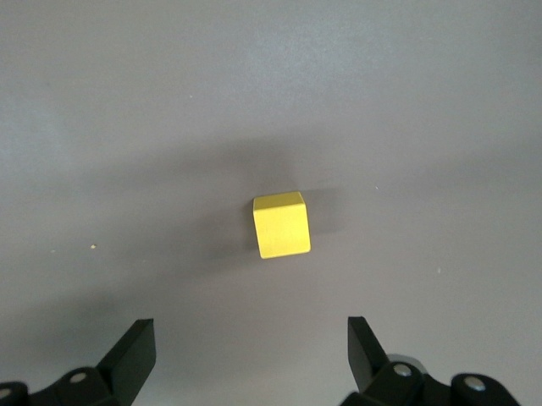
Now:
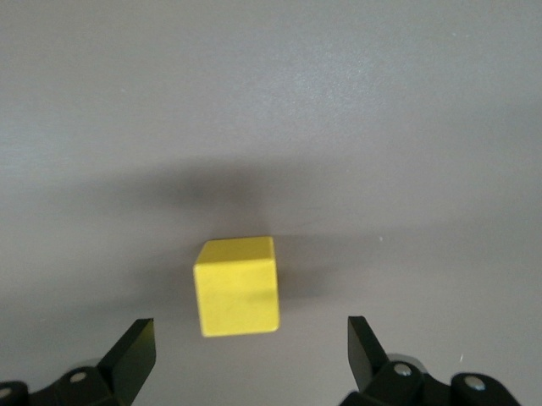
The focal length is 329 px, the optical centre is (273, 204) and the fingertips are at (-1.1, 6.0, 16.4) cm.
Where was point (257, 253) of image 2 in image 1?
[293, 200]
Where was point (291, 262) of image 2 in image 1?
[315, 208]
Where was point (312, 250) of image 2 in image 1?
[329, 199]
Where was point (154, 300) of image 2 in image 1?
[222, 241]
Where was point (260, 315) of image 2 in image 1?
[297, 242]
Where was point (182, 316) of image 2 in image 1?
[242, 250]
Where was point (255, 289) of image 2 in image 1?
[293, 224]
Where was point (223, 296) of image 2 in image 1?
[273, 231]
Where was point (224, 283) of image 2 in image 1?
[273, 222]
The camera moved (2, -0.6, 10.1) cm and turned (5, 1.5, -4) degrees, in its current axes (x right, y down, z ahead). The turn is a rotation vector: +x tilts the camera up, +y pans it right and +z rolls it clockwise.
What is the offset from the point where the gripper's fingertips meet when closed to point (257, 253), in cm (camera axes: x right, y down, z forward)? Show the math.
Match in image 1: (293, 200)
Lens distortion: small
With the camera's turn undone = (293, 200) rotated by (-5, -1.5, 4) degrees = (284, 230)
Disparity in x = 284 - 257 = 27 px
Pixels from centre = 284 - 273 = 11 px
Depth = (focal length * move right - pixels from centre * move ahead) / disparity = (329 * 2 - 11 * 10.1) / 27 = (658 - 111.1) / 27 = 546.9 / 27 = 20.3 cm
Right of the camera = (x - centre x) * depth / focal length = (257 - 273) * 20.3 / 329 = -1.0 cm
Down from the camera = (y - centre y) * depth / focal length = (253 - 204) * 20.3 / 329 = 3.0 cm
Offset = (right, down, depth) - fingertips = (-1.0, 3.0, 20.3) - (-1.1, 6.0, 16.4) = (0.1, -3.0, 3.9) cm
Between the fingers? no
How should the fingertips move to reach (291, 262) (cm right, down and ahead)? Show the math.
Match in image 1: (315, 208)
Lens distortion: small
With the camera's turn undone = (315, 208) rotated by (-5, -1.5, 4) degrees = (305, 239)
Disparity in y = 239 - 262 = -23 px
Pixels from centre = 239 - 204 = 35 px
Depth = (focal length * move down - pixels from centre * move ahead) / disparity = (329 * (-0.6) - 35 * 10.1) / (-23) = (-197.4 - 353.5) / (-23) = -550.9 / (-23) = 24.0 cm
Right of the camera = (x - centre x) * depth / focal length = (291 - 273) * 24.0 / 329 = 1.3 cm
Down from the camera = (y - centre y) * depth / focal length = (262 - 204) * 24.0 / 329 = 4.2 cm
Offset = (right, down, depth) - fingertips = (1.3, 4.2, 24.0) - (-1.1, 6.0, 16.4) = (2.4, -1.8, 7.6) cm
Between the fingers? no
